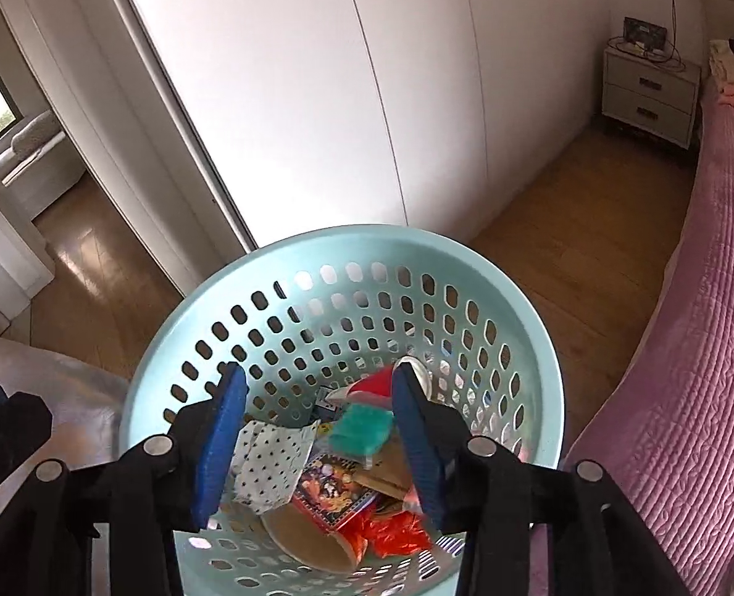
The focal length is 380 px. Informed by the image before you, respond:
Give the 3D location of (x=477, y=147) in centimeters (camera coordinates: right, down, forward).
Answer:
(31.6, -41.2, 97.0)

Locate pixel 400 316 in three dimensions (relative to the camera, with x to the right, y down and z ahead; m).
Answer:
(0.028, 0.016, 0.317)

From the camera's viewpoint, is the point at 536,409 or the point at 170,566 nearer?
the point at 170,566

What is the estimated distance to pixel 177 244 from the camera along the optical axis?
3.685 ft

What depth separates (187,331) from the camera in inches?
10.20

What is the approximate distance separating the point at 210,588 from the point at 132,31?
1.967 feet

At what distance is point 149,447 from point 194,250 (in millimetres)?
1243

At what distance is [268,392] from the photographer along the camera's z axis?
1.136 ft

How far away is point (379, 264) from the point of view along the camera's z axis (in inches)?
11.11

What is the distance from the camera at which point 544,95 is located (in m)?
1.091

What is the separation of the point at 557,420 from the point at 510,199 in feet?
4.063

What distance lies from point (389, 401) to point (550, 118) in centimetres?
135.0

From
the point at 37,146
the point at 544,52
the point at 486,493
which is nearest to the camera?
the point at 486,493

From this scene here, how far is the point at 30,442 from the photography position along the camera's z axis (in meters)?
0.076

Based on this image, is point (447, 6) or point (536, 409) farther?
point (447, 6)

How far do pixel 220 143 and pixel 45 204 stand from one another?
11.457ft

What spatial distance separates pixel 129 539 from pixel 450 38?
936 millimetres

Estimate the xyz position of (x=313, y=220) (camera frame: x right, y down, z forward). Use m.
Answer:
(-0.100, -0.146, 0.705)

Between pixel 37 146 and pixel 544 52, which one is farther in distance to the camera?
pixel 37 146

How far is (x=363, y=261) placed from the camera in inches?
11.19

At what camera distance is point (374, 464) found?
0.259 metres

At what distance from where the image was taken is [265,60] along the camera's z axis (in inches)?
18.80

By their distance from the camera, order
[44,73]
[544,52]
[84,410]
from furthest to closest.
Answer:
[544,52]
[44,73]
[84,410]
